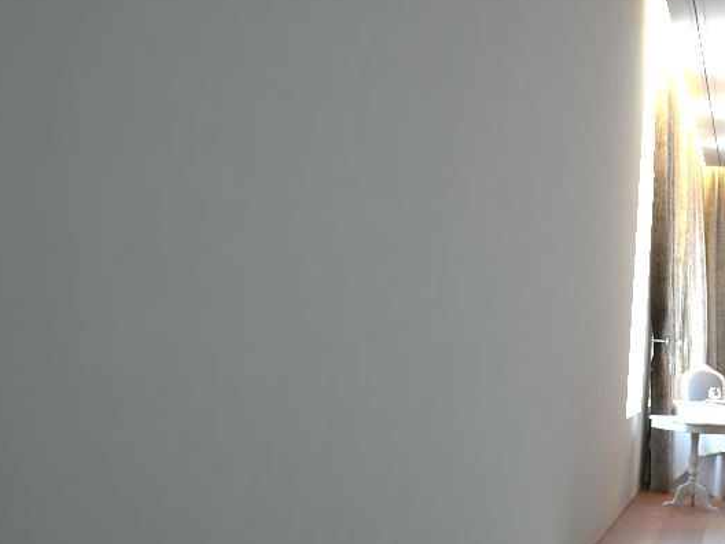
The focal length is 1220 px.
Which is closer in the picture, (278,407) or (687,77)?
(278,407)

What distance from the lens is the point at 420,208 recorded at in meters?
3.65

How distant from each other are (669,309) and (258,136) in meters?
9.89

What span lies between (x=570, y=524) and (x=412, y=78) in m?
4.37

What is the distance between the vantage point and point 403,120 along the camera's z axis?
134 inches

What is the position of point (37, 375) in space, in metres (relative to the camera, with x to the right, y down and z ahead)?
(-0.46, 0.15, 1.77)

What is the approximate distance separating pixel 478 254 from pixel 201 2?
2408 mm

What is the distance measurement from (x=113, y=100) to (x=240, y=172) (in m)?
0.50

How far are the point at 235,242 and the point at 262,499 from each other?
1.90 feet

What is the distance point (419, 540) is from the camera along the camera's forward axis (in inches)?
152

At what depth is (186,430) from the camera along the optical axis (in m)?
2.24

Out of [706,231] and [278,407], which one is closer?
[278,407]

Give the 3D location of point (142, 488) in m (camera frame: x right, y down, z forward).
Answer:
(-0.37, 0.36, 2.10)

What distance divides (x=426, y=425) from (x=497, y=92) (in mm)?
1404

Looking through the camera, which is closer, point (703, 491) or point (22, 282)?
point (22, 282)

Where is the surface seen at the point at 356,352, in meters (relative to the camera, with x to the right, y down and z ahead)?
(-0.01, 0.20, 3.14)

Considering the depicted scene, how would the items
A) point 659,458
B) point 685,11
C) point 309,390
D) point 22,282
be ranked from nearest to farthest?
point 22,282 → point 309,390 → point 685,11 → point 659,458

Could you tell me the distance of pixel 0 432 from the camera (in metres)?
1.70

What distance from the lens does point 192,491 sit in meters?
2.28

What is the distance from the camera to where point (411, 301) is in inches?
142

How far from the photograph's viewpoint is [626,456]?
1035 cm

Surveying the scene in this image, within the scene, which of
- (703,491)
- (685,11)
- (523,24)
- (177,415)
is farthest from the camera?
(703,491)

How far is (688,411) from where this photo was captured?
38.3 ft
